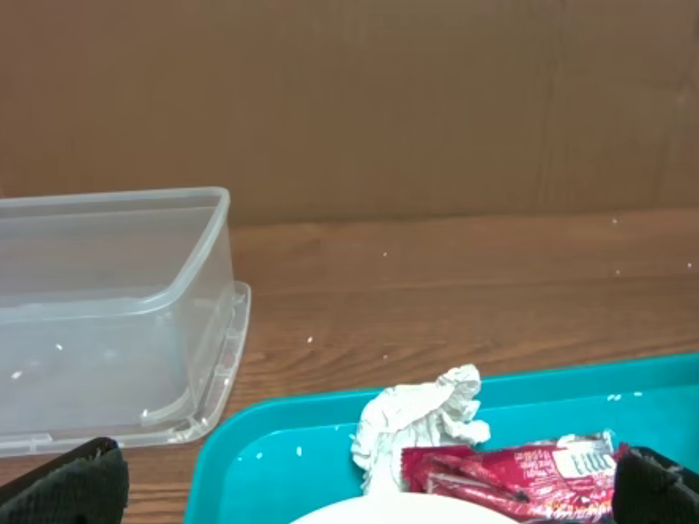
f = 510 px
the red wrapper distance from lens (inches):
10.7
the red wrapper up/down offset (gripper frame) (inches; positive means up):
-5.6
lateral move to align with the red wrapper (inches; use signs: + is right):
+3.6
